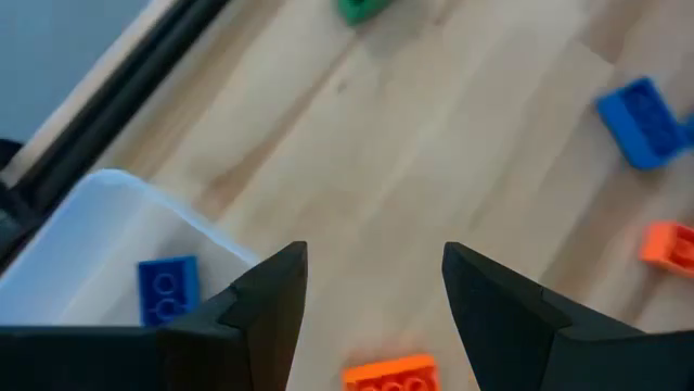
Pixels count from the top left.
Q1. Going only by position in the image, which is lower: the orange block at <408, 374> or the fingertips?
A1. the orange block at <408, 374>

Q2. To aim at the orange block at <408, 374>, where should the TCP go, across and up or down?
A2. right: 30 mm, down: 140 mm

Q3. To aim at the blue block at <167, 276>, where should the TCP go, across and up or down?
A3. left: 127 mm, down: 68 mm

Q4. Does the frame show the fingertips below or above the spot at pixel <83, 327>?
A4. above

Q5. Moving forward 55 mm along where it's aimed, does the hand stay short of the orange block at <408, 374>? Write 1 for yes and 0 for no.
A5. 1

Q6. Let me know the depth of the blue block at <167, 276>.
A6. 223 mm

